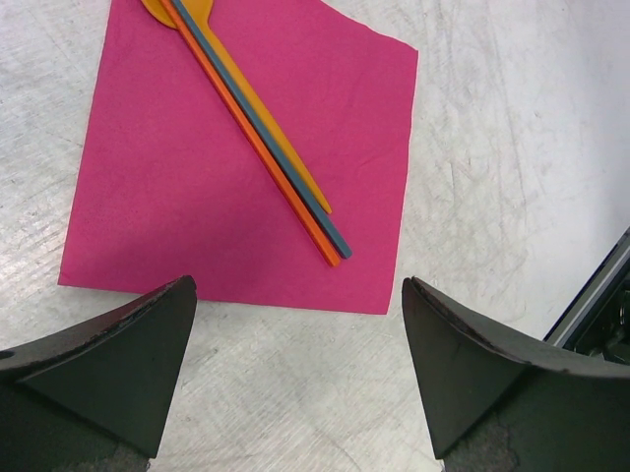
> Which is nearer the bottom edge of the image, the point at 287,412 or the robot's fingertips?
The point at 287,412.
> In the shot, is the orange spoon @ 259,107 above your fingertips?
Yes.
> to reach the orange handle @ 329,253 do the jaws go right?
Yes.
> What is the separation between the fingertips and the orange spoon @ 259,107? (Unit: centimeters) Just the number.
12.8
